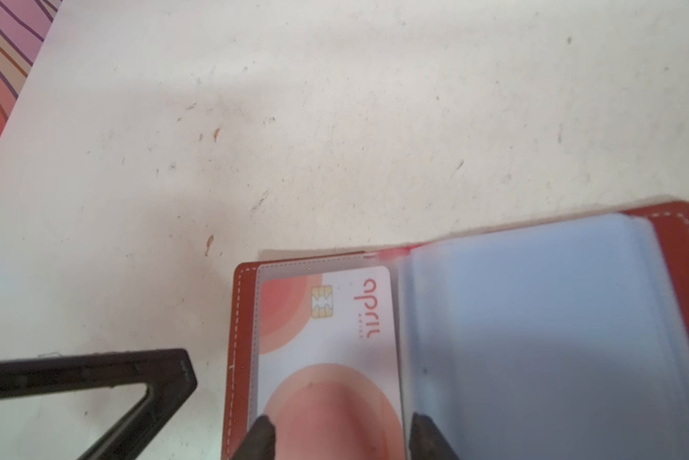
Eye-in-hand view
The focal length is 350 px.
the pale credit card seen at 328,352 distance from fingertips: 3.6 cm
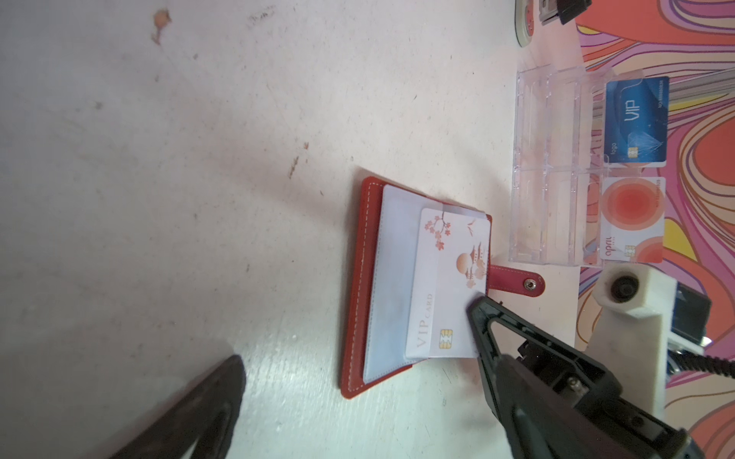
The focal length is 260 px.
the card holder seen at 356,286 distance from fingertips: 4.1 cm
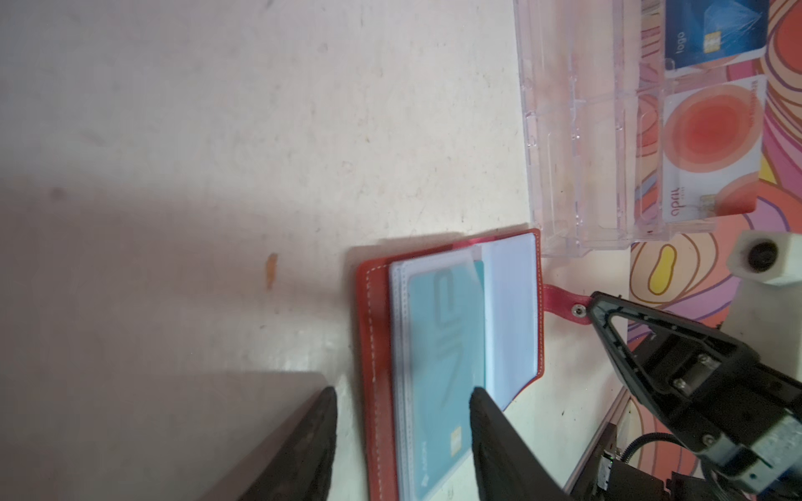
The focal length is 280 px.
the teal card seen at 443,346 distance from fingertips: 3.4 cm
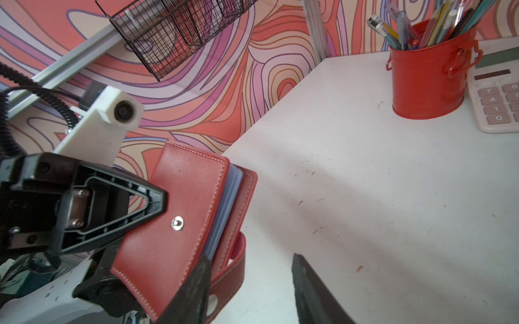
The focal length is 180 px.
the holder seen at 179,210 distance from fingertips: 6.2 cm
